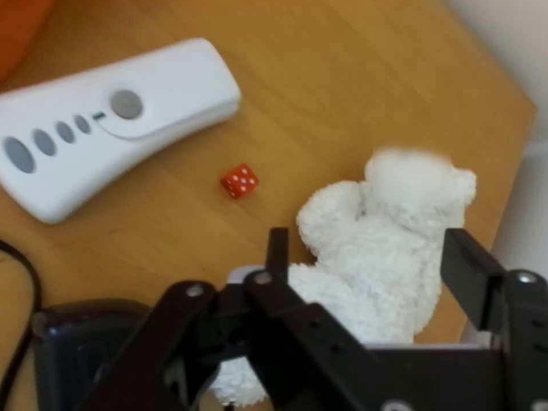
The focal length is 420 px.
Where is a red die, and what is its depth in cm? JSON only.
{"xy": [239, 181], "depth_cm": 25.2}
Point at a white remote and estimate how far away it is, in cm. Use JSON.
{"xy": [105, 123], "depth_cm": 20.2}
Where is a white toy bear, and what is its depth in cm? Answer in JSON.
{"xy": [387, 262], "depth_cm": 24.1}
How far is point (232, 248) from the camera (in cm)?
25.6
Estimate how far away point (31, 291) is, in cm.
20.4
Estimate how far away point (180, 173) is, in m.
0.248
